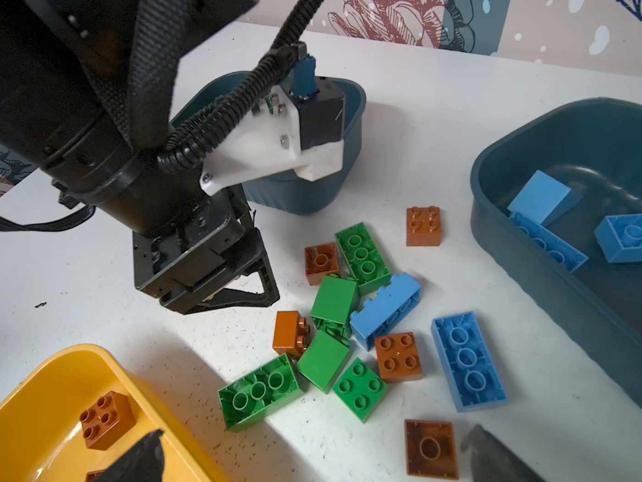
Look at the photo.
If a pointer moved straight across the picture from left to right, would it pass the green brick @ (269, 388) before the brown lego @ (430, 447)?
yes
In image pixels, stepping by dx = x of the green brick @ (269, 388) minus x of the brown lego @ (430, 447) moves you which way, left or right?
left
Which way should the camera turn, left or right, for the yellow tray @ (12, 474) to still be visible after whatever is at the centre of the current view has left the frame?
left
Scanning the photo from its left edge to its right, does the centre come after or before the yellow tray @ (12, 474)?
after
